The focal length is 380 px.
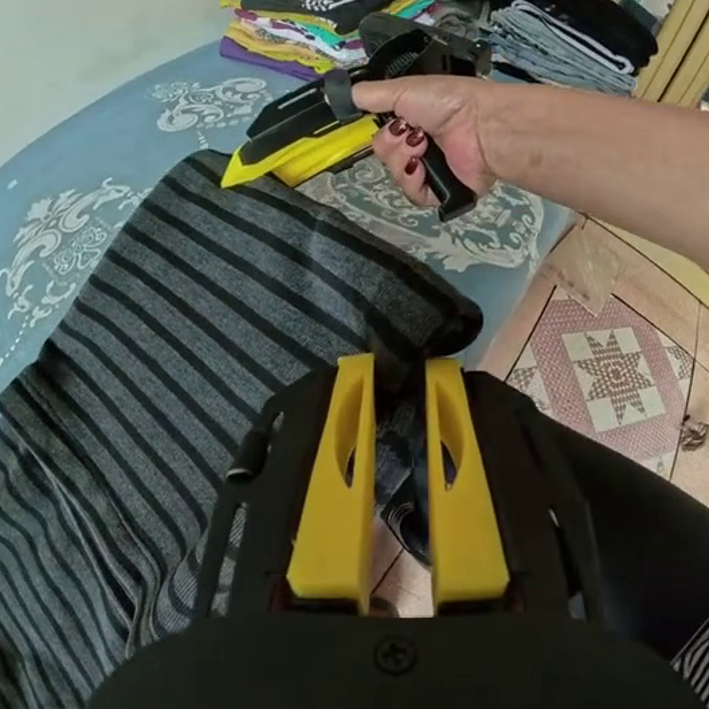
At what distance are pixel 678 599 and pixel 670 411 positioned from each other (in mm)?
1355

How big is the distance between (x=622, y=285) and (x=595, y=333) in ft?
1.221

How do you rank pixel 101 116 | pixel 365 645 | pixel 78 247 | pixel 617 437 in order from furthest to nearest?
pixel 617 437 > pixel 101 116 > pixel 78 247 > pixel 365 645

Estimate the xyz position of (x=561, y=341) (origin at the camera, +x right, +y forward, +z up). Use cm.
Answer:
(74.7, 123.0, 5.3)

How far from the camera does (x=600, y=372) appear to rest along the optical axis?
118.2cm

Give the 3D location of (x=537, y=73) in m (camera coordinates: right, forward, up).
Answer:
(0.503, 0.835, 0.829)

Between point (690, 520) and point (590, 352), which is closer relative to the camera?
point (690, 520)

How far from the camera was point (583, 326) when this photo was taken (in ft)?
4.155

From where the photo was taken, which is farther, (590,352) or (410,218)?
(590,352)

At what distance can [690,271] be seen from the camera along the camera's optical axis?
1338 mm

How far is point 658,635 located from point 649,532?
9.1 centimetres

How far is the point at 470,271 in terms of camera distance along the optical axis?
51.8cm

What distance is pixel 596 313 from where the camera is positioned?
130.3cm

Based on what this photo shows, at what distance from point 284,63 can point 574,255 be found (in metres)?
1.339

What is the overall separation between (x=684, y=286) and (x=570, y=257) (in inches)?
28.82

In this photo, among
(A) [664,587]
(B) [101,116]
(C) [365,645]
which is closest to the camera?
(C) [365,645]

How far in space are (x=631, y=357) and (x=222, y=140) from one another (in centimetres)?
152.5

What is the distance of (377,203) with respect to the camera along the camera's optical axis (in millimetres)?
583

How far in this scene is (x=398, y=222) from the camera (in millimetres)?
564

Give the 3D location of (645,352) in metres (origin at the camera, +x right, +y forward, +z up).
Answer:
(1.175, 1.243, 0.021)

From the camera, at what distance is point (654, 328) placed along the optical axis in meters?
1.303

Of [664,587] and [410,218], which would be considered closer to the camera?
[664,587]

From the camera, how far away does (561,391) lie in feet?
3.747
